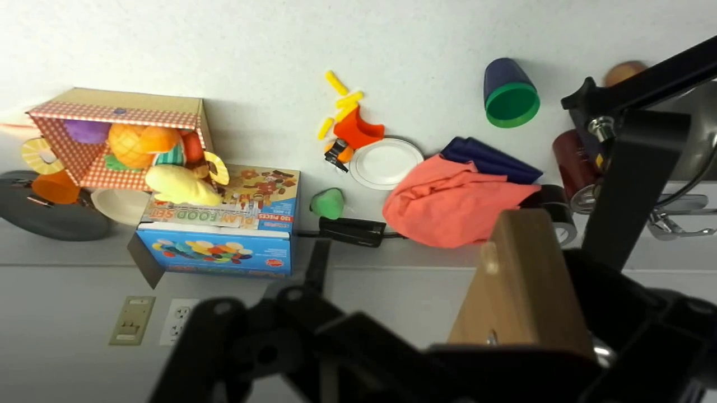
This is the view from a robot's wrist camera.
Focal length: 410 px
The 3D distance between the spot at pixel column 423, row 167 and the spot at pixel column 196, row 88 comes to 44.7 centimeters.
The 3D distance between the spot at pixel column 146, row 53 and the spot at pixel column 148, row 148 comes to 15.7 centimeters.
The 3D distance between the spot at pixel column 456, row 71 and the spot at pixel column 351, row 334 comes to 65.4 centimeters.
